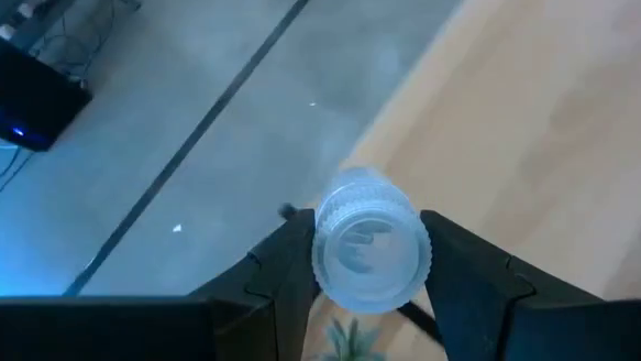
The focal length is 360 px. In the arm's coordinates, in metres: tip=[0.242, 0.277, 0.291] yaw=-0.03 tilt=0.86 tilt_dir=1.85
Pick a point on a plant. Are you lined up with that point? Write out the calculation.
Plant: at (354, 343)
Going straight down, the gripper lands at: (374, 228)
Offset right in the image: about -0.082 m
Offset up in the image: about -0.033 m
Image right, in the arm's axes = (cos(yaw), sin(yaw)) = (cos(-0.03), sin(-0.03)) = (1.000, -0.030)
Image up, in the arm's axes = (-sin(yaw), cos(yaw)) = (0.030, 1.000)
Move = offset right * image right + offset up * image up = -0.082 * (1.000, -0.030) + (-0.033) * (0.030, 1.000) = (-0.083, -0.031) m
Target = tip + move = (0.242, 0.277) + (-0.083, -0.031) = (0.159, 0.246) m
Distance to move = sqrt((-0.083)^2 + (-0.031)^2) = 0.089 m
Lined up (within 0.02 m)? 0.089 >= 0.02, so no
